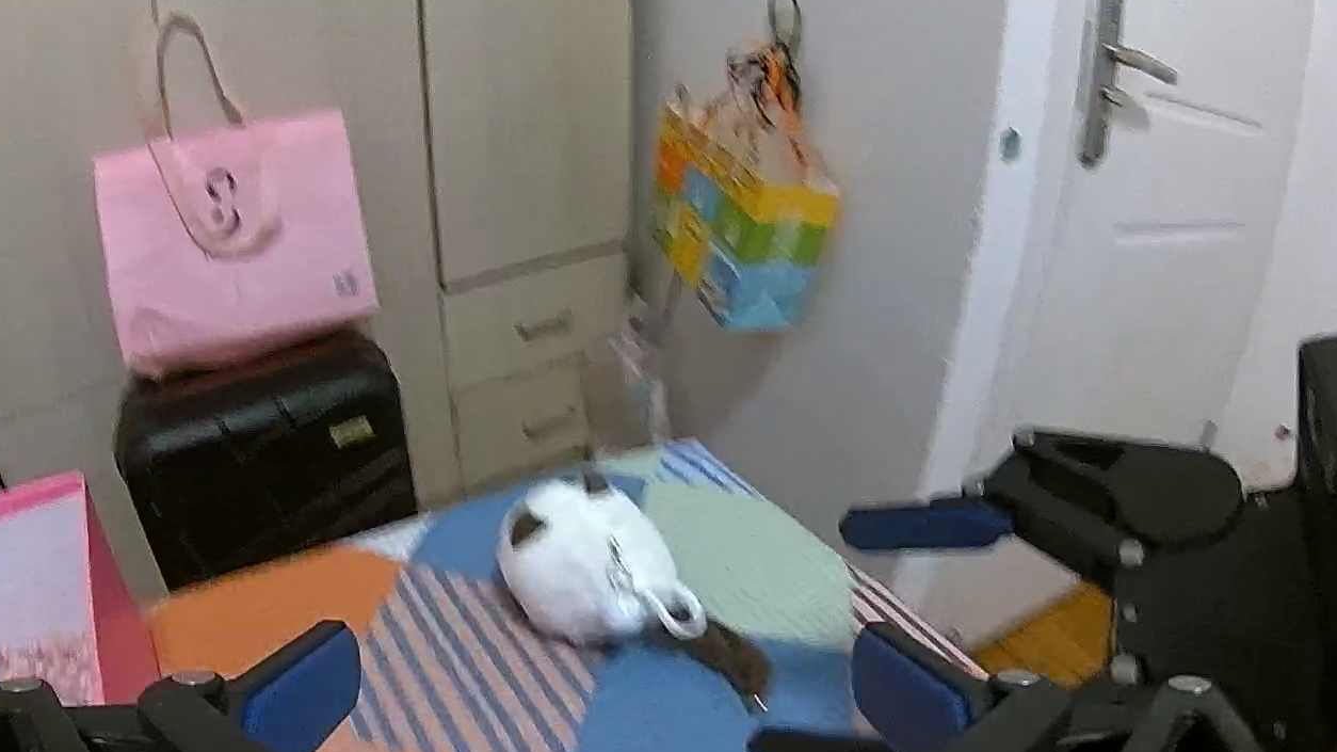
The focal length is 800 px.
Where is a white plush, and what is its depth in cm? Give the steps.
Pixel: (597, 573)
Edge pixels: (540, 486), (628, 637)
Size in the image = √((628 − 540)² + (637 − 486)²) = 175 px
Actual size ≈ 8.1 cm
Distance from the camera = focal length × actual size ÷ size in the image = 800 × 8.1 ÷ 175 = 37.0 cm
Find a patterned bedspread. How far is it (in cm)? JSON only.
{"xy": [484, 731], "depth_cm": 33.3}
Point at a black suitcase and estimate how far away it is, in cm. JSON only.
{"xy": [259, 462], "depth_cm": 84.5}
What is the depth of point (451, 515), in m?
0.464
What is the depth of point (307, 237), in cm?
85.8
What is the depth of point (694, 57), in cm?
103.8
